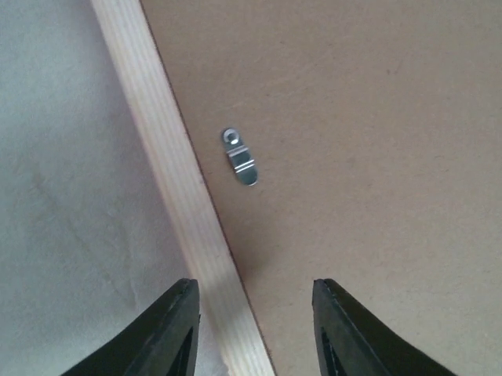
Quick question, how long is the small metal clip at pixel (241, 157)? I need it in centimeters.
2.6 cm.

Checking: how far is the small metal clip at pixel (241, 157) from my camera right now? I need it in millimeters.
I'd estimate 127 mm.

